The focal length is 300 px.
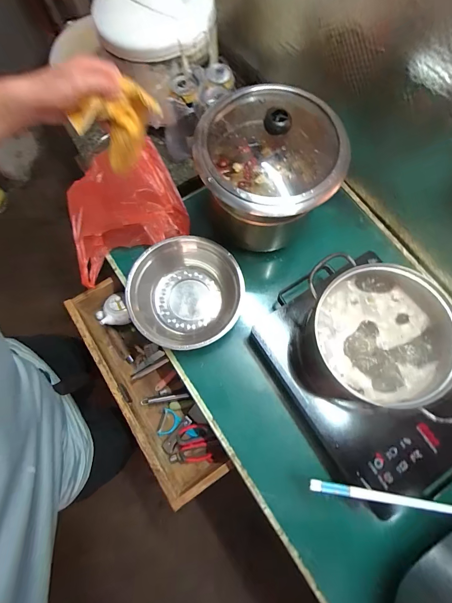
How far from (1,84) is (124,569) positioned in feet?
5.27

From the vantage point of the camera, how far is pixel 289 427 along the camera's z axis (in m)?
0.61

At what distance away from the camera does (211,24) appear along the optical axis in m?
0.67

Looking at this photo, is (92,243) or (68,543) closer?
(92,243)

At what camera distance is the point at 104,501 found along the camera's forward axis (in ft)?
4.62

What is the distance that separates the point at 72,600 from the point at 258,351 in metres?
1.34

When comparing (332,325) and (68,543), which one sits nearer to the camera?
(332,325)

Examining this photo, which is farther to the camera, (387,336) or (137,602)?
(137,602)

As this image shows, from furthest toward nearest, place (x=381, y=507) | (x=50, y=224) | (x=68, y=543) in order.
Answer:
1. (x=50, y=224)
2. (x=68, y=543)
3. (x=381, y=507)

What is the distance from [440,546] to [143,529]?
123.3cm

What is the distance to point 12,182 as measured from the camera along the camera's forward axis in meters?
1.71

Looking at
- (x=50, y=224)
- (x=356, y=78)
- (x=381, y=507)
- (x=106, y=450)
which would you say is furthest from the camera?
(x=50, y=224)

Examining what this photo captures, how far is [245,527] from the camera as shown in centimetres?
130.3

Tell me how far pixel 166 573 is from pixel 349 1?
6.019ft

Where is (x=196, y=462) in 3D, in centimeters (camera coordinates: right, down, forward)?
(-7.0, 38.6, 73.1)

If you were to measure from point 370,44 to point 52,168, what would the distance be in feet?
6.12

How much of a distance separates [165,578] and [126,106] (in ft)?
5.25

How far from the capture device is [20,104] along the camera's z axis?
0.39 m

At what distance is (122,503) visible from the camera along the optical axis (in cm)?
140.1

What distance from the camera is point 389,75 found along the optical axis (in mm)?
569

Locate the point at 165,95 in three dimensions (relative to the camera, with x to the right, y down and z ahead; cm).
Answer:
(-13.2, -44.8, 66.2)

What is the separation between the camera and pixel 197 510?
52.91 inches

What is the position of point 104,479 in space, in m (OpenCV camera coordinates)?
(-0.268, 0.393, 0.674)
